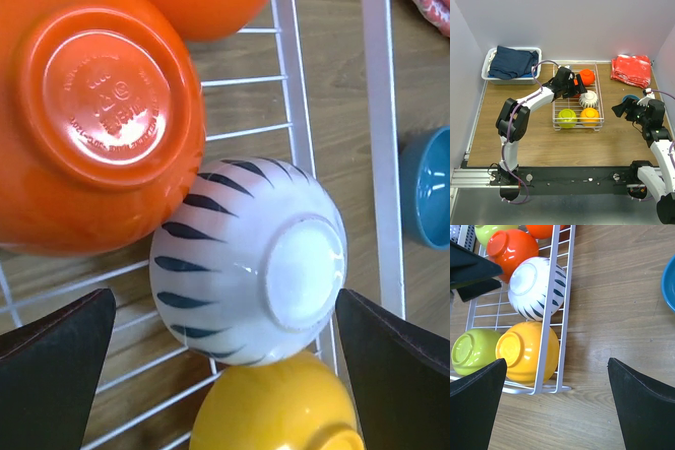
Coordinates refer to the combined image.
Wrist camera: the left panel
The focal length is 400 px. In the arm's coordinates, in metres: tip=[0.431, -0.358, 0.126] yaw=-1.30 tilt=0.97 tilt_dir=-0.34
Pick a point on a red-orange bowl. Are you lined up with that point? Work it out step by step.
Red-orange bowl: pixel (65, 112)
Going straight down, the gripper lands at: (177, 283)
Offset right in the image ≈ -0.053 m
Offset up in the image ≈ 0.062 m
Image right, in the arm's axes = (cos(yaw), sin(yaw)) = (cos(-1.30), sin(-1.30)) = (0.267, -0.964)
Image up, in the arm's axes = (-sin(yaw), cos(yaw)) = (0.964, 0.267)
Move = offset right × image right + offset up × image up = -0.053 × (0.267, -0.964) + 0.062 × (0.964, 0.267) = (0.046, 0.068) m
Goal = tip + move = (0.431, -0.358) + (0.046, 0.068) = (0.477, -0.290) m
Distance to move = √(0.046² + 0.068²) = 0.082 m
Lined up (within 0.02 m)? 0.082 ≥ 0.02, so no
